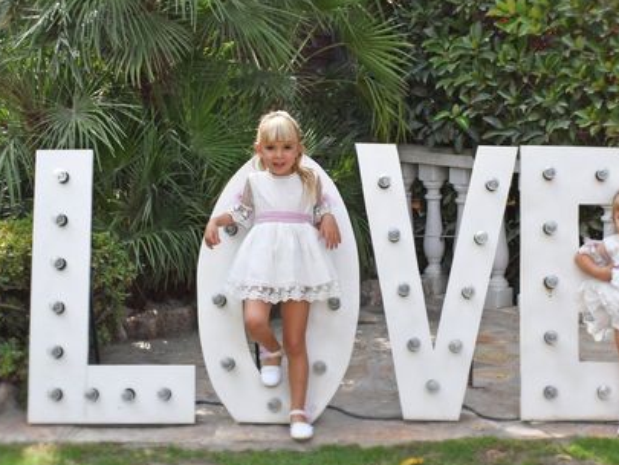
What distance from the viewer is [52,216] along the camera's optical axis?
16.7 ft

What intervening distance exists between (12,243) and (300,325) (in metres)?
1.47

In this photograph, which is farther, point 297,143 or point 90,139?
point 90,139

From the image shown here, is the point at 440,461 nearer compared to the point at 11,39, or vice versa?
the point at 440,461

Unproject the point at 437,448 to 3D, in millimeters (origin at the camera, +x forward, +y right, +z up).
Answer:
(4621, 497, -839)

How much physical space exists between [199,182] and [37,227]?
4.79ft

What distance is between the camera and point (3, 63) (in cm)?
593

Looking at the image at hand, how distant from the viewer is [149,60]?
597cm

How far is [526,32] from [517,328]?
1623 mm

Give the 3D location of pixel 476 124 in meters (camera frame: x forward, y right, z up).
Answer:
(7.18, 1.00, 0.65)

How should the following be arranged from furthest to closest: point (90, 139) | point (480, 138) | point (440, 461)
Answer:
point (480, 138) → point (90, 139) → point (440, 461)

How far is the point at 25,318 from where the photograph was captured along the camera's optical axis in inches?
220

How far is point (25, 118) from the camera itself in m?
6.14

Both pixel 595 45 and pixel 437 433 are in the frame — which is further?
pixel 595 45

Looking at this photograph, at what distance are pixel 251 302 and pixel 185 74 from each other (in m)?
2.03

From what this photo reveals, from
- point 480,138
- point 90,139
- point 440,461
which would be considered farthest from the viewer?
point 480,138

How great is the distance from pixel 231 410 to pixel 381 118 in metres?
2.61

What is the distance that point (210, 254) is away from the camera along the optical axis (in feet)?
16.4

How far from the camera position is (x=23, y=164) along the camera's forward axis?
613 cm

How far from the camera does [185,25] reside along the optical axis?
21.1ft

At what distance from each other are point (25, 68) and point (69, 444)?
216 cm

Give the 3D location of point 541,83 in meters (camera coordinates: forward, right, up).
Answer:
(6.70, 1.31, 0.84)

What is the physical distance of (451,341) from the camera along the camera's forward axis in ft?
16.3
